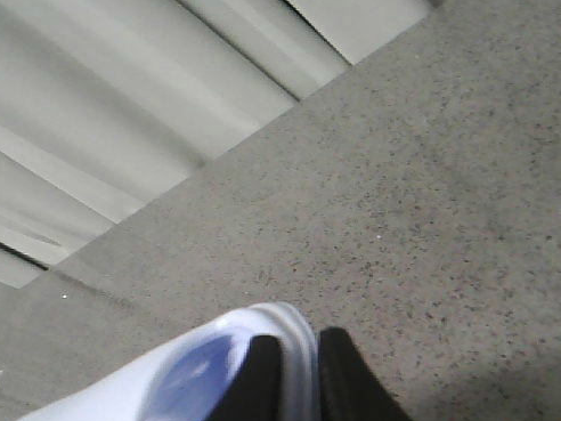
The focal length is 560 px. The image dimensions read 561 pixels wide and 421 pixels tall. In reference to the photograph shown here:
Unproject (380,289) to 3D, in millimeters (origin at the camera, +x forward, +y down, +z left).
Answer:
(366, 52, -66)

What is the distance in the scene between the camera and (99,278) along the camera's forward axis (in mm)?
770

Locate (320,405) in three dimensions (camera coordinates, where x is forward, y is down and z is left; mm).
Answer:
(91, 32, -7)

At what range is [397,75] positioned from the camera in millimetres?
492

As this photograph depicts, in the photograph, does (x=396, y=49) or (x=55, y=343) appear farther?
(x=55, y=343)

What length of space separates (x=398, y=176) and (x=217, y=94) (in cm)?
27.3

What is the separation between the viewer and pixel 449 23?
18.74 inches

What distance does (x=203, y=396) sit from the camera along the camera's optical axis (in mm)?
153

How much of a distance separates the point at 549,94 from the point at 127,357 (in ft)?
1.515

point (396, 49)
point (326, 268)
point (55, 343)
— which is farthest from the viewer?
point (55, 343)

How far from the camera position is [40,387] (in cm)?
71.4

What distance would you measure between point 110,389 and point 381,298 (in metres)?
0.233

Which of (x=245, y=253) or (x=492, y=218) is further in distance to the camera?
(x=245, y=253)

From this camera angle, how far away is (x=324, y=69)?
0.571 metres

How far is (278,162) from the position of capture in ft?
1.864

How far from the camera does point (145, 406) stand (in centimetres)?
14.4

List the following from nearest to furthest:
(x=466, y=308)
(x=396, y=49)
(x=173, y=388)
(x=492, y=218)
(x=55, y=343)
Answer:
(x=173, y=388) → (x=466, y=308) → (x=492, y=218) → (x=396, y=49) → (x=55, y=343)

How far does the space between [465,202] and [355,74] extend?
0.238m

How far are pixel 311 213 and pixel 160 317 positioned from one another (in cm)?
21.1

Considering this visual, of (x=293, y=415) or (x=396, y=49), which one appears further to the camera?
(x=396, y=49)

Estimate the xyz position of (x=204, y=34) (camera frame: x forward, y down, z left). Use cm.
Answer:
(57.0, -17.6, 7.6)

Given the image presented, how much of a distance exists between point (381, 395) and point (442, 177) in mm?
314

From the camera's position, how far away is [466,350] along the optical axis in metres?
0.295
